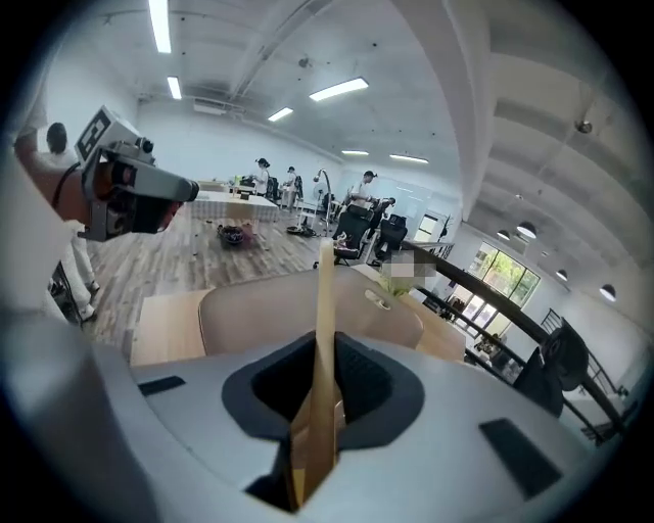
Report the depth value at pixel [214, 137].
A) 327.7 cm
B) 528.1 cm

A)

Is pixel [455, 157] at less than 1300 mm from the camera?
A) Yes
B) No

B)

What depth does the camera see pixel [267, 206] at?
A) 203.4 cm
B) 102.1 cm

A)

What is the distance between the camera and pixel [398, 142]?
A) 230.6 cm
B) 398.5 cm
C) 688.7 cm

B)

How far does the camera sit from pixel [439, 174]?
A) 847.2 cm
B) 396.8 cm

B)

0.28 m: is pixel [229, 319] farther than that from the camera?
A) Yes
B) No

B)

